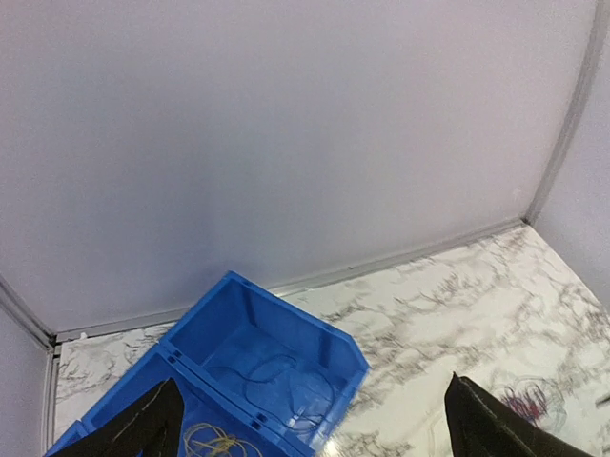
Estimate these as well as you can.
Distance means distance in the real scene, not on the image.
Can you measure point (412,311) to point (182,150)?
17.6 inches
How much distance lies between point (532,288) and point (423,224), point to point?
11.1 inches
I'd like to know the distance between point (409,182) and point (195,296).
16.6 inches
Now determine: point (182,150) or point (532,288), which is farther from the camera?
point (532,288)
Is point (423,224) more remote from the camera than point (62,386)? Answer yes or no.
yes
